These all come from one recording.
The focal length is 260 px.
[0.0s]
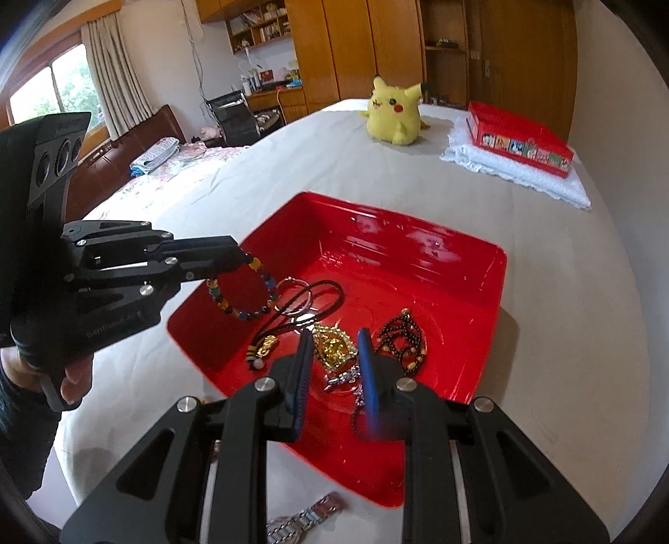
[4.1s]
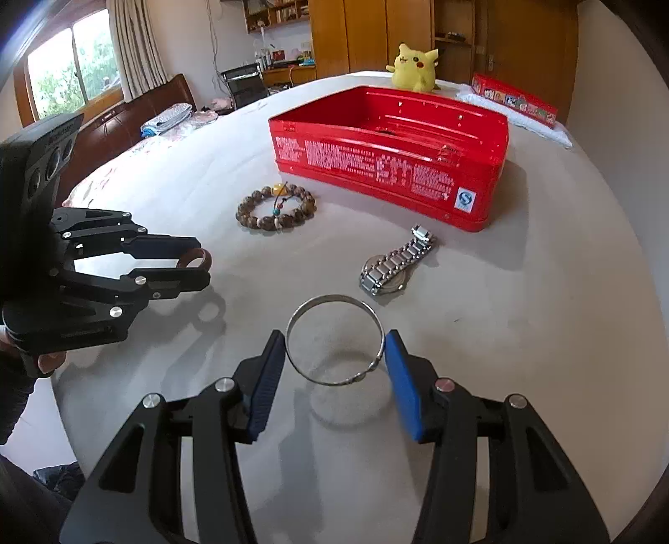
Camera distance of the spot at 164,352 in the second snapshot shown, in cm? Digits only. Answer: 14.9
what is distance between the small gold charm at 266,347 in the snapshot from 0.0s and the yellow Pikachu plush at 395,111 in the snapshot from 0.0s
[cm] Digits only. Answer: 49.9
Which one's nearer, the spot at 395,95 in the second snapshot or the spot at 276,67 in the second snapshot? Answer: spot at 395,95 in the second snapshot
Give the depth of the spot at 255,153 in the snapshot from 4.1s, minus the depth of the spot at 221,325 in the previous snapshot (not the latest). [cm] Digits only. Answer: 7.6
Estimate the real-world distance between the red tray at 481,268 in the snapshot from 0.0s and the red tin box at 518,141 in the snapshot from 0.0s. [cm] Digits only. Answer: 38.7
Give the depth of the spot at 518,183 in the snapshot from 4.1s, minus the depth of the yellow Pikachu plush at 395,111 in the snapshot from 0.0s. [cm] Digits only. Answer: -19.3
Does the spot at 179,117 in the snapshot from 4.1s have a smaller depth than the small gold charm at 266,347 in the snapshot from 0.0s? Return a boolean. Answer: False
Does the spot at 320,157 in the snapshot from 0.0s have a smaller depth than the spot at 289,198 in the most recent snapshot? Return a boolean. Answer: False
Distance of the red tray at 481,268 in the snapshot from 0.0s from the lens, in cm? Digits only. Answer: 22.8
